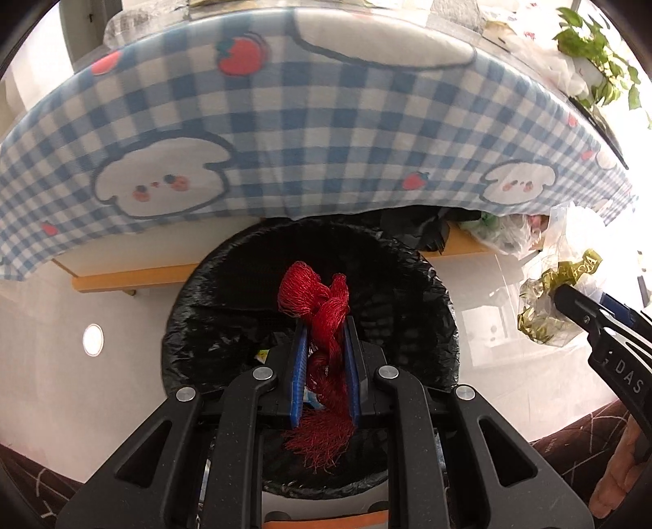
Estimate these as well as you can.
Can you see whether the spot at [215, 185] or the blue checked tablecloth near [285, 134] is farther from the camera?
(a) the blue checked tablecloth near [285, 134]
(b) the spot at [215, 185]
b
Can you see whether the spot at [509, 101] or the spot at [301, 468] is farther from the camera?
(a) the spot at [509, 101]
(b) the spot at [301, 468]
b
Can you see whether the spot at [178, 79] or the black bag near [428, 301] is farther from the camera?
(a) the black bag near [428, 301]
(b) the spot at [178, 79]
a
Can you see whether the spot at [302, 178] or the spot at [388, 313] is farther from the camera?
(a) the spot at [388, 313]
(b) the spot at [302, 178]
a
